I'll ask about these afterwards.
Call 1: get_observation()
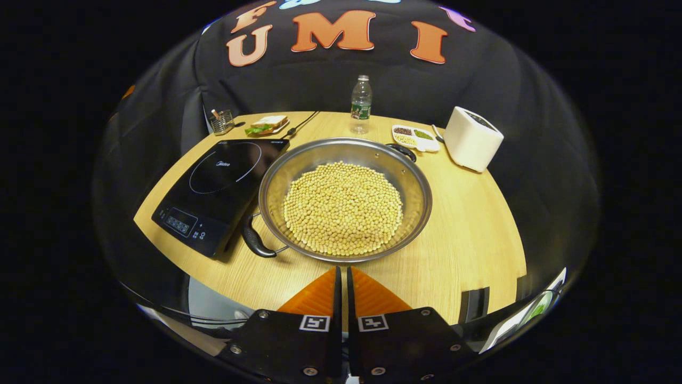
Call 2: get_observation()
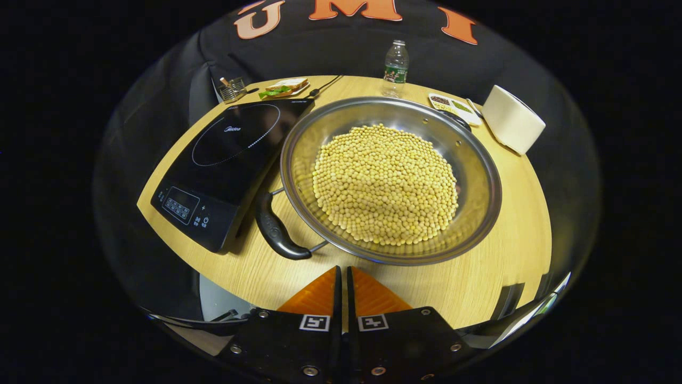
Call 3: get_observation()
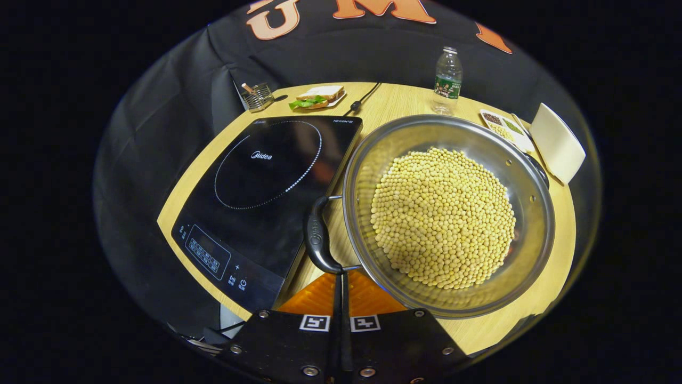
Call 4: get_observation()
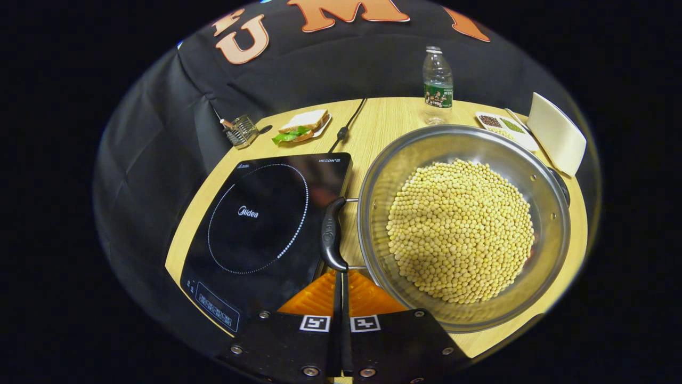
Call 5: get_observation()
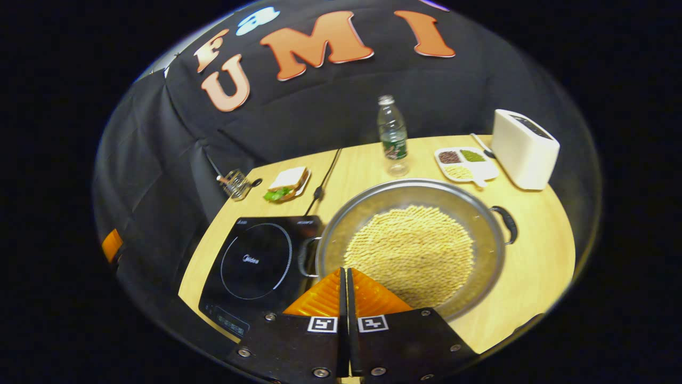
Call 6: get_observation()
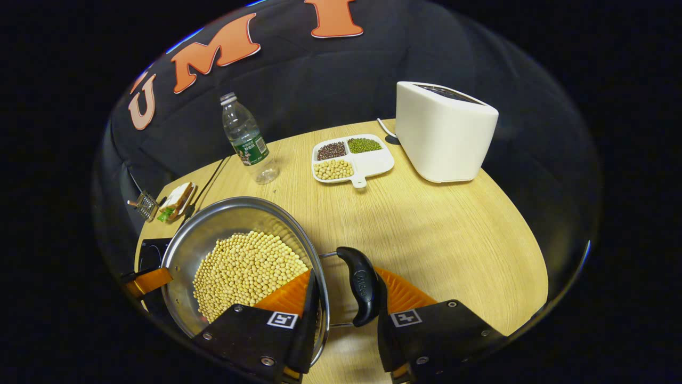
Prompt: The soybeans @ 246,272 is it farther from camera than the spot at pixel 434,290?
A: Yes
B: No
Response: A: Yes

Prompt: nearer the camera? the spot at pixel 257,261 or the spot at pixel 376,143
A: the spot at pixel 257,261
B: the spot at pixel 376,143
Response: A: the spot at pixel 257,261

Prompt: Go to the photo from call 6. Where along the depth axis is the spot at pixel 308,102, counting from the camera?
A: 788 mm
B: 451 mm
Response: B: 451 mm

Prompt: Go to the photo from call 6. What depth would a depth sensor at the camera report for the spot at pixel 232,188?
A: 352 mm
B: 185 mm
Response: A: 352 mm

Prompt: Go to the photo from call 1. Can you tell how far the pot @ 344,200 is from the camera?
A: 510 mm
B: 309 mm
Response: B: 309 mm

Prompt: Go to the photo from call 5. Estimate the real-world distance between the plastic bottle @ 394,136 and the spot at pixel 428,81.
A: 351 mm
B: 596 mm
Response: A: 351 mm

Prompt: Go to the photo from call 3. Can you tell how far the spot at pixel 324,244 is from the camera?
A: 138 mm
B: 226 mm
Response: A: 138 mm

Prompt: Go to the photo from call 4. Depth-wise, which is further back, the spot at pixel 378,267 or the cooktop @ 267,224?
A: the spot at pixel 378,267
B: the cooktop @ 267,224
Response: B: the cooktop @ 267,224

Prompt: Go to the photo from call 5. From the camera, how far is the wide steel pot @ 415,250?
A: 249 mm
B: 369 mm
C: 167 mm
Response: A: 249 mm

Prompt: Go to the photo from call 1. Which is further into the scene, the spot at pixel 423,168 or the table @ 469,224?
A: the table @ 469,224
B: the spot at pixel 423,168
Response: B: the spot at pixel 423,168

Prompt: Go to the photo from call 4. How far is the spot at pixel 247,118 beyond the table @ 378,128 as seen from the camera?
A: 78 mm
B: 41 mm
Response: A: 78 mm

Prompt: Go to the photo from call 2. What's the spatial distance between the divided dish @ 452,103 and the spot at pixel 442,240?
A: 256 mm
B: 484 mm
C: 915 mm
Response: B: 484 mm

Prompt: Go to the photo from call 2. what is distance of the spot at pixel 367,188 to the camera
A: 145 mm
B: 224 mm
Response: B: 224 mm

